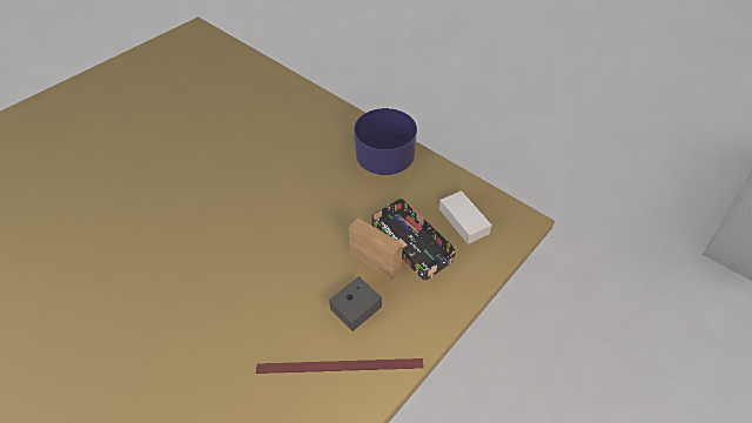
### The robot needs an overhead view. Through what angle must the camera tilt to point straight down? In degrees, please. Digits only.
40

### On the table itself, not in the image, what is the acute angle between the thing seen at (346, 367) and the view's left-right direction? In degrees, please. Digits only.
2

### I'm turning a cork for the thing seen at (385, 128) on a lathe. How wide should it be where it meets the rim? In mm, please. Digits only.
121

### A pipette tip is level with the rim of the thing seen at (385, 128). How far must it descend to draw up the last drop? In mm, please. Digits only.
61

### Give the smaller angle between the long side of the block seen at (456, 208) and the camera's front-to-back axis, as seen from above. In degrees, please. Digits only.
28

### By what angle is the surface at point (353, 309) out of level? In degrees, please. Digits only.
0

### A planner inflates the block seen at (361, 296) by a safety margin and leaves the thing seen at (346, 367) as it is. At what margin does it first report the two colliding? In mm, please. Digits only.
49

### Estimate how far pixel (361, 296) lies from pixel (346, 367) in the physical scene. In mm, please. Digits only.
110

